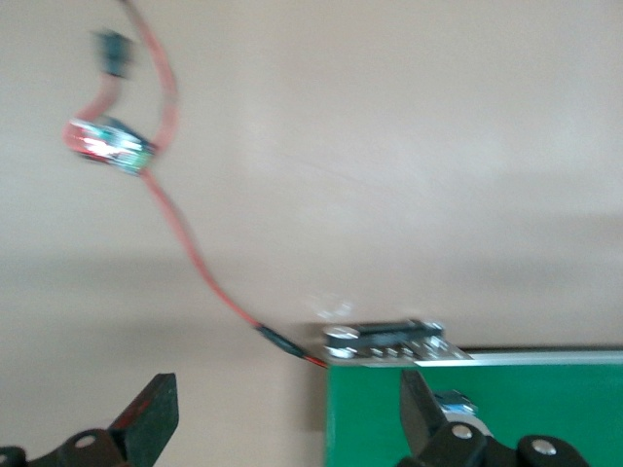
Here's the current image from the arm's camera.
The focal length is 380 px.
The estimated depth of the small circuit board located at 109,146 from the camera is 0.348 m.
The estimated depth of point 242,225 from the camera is 0.380 m.
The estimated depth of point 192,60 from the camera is 0.364 m.
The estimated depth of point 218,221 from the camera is 0.377 m.
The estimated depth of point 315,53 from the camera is 0.380 m.
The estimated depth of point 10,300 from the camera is 0.354 m.
